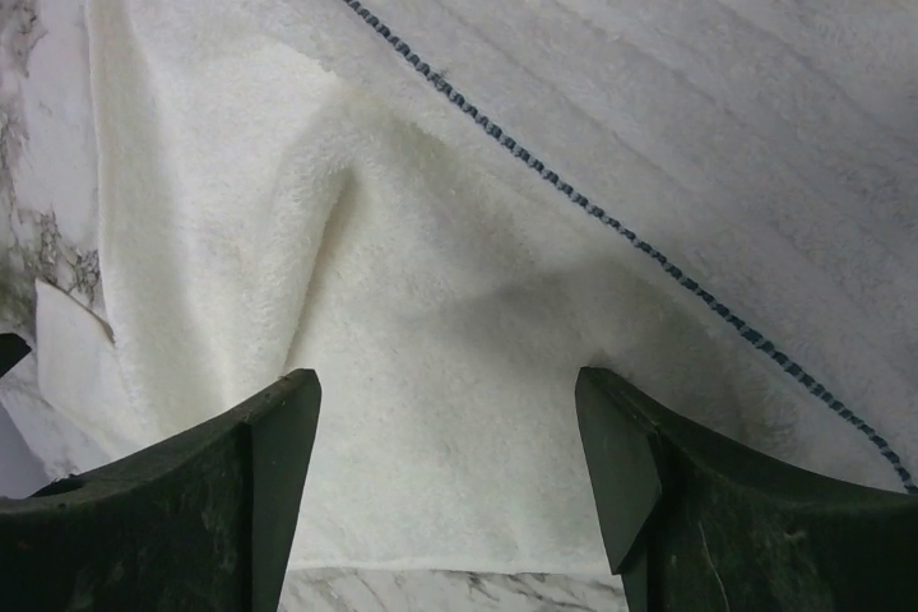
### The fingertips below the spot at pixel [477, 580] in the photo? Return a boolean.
false

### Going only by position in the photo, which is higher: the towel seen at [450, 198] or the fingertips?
the towel seen at [450, 198]

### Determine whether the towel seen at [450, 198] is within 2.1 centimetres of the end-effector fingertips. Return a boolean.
false

